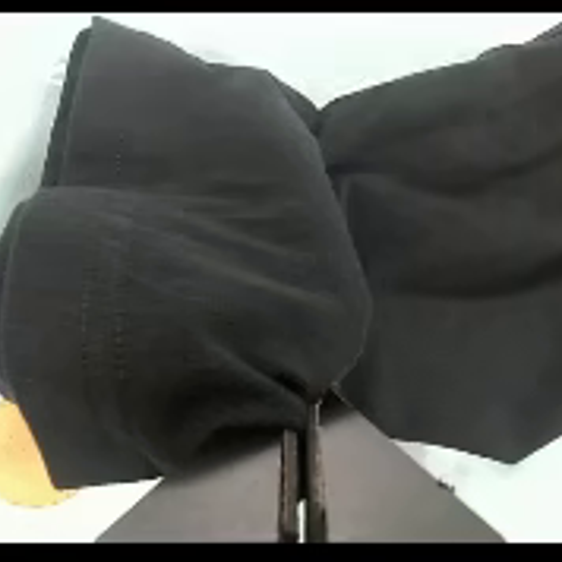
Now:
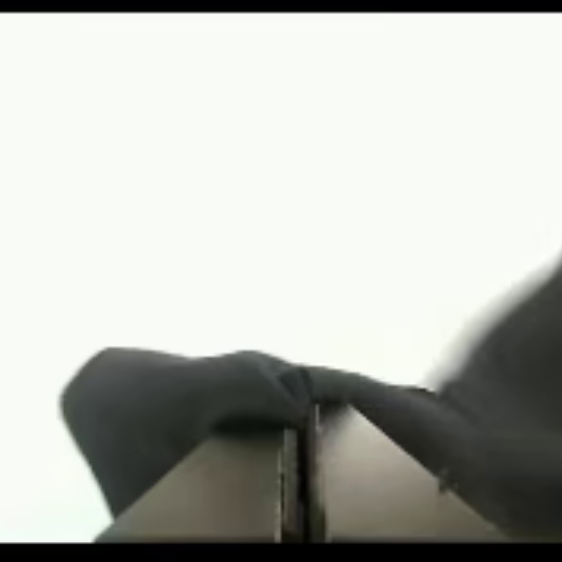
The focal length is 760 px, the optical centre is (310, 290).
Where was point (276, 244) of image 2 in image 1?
out of view
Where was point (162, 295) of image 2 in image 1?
out of view
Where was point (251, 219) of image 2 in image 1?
out of view
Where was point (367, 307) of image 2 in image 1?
out of view
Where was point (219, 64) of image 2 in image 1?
out of view
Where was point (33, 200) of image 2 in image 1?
out of view
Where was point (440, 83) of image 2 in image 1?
out of view
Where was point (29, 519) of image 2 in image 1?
out of view
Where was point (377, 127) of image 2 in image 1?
out of view
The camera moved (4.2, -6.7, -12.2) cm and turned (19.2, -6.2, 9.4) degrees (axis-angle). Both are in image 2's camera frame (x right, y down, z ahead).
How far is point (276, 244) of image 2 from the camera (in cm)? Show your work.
In image 1: out of view, so can't triangulate
Estimated depth ≈ 44.9 cm
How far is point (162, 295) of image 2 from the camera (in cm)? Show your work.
In image 1: out of view, so can't triangulate
Estimated depth ≈ 41.2 cm
